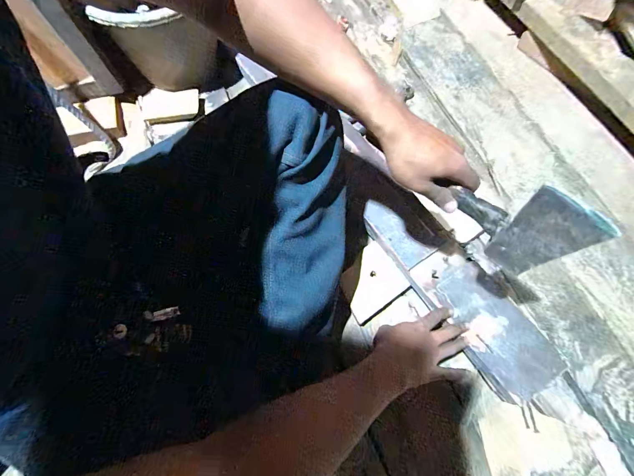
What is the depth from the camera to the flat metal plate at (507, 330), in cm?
48.0
